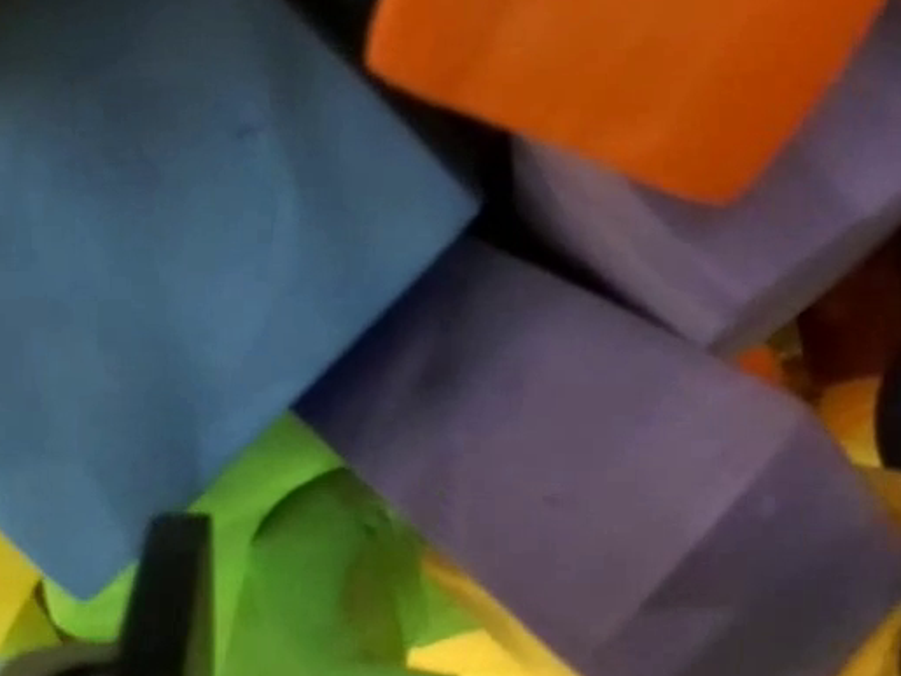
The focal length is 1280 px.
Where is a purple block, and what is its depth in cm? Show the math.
Position in the image: (634, 489)
Edges: (508, 606), (723, 366)
Apparent size = sqrt((723 - 508)^2 + (606 - 366)^2) = 322 px
Physical size: about 3.6 cm
Depth = focal length * physical size / apparent size = 1280 * 3.6 / 322 = 14.3 cm
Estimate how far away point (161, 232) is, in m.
0.15
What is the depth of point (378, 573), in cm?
20.9
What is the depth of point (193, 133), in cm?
15.0
